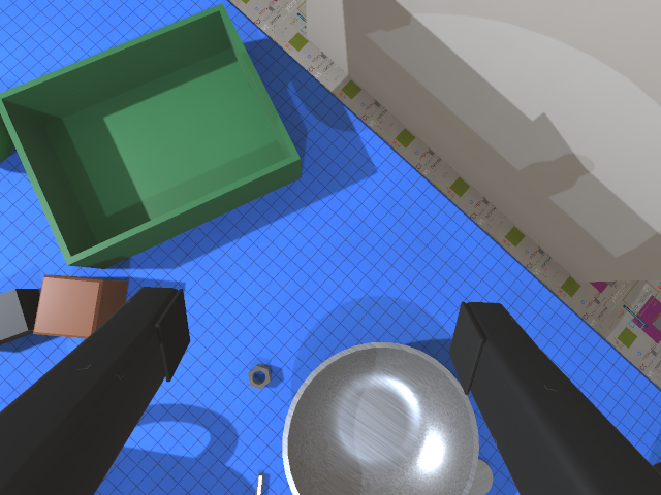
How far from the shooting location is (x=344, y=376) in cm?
24.5

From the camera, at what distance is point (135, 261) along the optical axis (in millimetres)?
253

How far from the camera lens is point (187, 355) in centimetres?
24.9

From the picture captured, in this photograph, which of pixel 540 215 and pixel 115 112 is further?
pixel 540 215

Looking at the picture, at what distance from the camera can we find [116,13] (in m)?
0.271

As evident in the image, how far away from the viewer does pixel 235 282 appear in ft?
0.839

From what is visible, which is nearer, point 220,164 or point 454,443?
point 454,443

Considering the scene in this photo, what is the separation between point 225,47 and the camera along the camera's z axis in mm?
268

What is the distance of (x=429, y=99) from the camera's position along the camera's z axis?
0.783 m

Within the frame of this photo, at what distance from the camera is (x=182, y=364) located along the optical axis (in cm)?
24.8

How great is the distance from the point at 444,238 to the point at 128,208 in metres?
0.214

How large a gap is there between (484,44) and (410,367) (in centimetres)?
54.1

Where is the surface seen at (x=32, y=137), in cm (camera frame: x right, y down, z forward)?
(-18.1, -6.7, 23.4)

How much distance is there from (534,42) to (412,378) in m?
0.504

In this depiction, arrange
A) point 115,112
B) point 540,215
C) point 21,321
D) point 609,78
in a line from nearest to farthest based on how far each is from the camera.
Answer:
point 21,321, point 115,112, point 609,78, point 540,215

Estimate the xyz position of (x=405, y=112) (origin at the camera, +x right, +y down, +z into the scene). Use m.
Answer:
(0.172, -0.310, 0.886)

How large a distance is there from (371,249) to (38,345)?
0.222 metres
